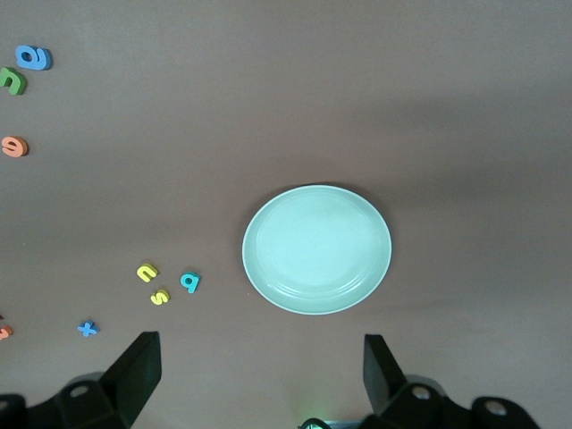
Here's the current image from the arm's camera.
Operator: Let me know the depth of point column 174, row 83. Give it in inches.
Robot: 15.7 in, roughly.
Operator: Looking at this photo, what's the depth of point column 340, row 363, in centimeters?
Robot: I'd estimate 57.7 cm.
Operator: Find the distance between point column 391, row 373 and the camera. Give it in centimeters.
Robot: I'd estimate 11.6 cm.
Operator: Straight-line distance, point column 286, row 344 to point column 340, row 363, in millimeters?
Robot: Somewhere around 98 mm.
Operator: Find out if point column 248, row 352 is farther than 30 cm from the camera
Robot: yes
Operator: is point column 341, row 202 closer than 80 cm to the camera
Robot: yes
